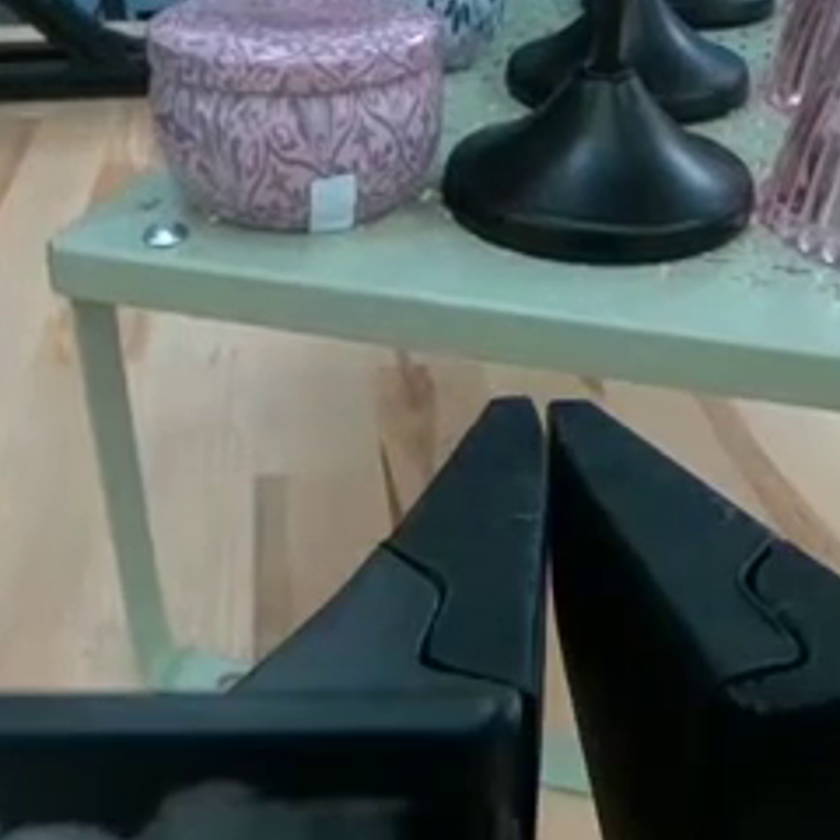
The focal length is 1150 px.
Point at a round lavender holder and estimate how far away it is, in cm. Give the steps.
Location: (295, 64)
Opposite edges: (152, 108), (439, 108)
Size in the image = 439 − 152 = 287 px
Actual size ≈ 5.8 cm
Depth = focal length × actual size ÷ size in the image = 1150 × 5.8 ÷ 287 = 23.2 cm
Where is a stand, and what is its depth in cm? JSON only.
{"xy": [582, 183], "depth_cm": 22.9}
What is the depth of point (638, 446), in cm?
9.4
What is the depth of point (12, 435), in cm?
40.7
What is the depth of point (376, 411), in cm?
42.3
